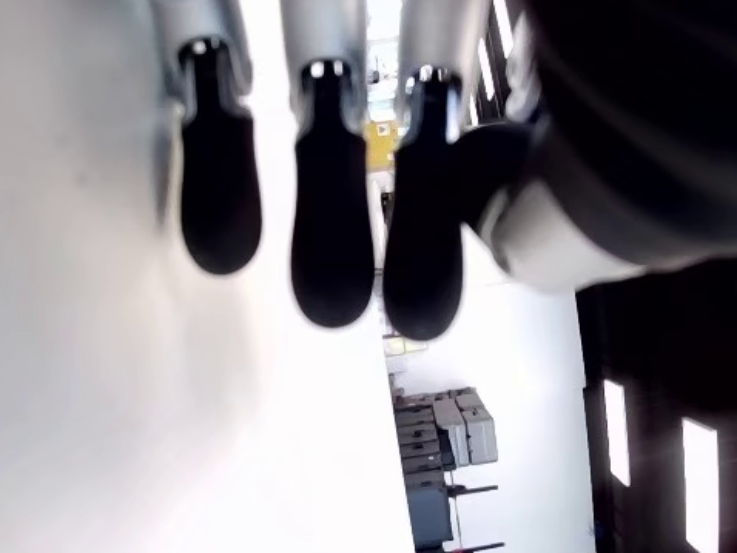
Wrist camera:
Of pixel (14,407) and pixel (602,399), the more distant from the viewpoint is pixel (602,399).
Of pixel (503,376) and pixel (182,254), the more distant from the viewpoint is pixel (503,376).
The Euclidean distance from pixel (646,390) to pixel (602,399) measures 0.28 m.
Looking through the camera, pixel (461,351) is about 2.61 m away.
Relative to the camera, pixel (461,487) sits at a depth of 2.69 m.
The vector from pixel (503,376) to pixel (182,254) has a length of 2.64 m.
